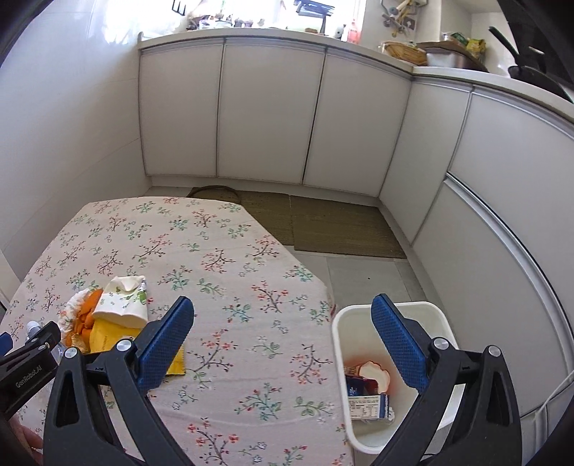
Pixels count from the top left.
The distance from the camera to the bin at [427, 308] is 0.317 m.
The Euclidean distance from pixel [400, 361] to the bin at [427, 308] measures 0.332 m.
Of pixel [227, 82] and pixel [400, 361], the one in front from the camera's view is pixel [400, 361].
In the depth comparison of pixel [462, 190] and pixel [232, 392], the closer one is pixel [232, 392].
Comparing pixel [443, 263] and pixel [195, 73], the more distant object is pixel [195, 73].
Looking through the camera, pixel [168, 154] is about 0.892 m away.
